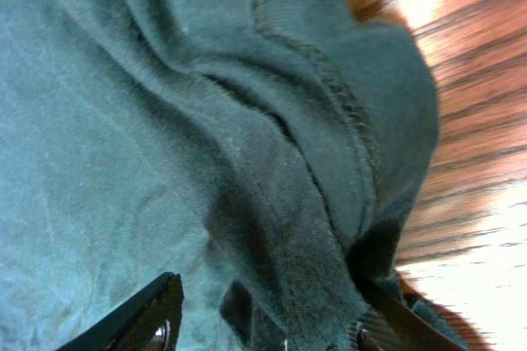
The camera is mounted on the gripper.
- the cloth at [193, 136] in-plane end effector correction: 2.0 centimetres left, then 4.3 centimetres up.
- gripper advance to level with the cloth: 1.6 centimetres.
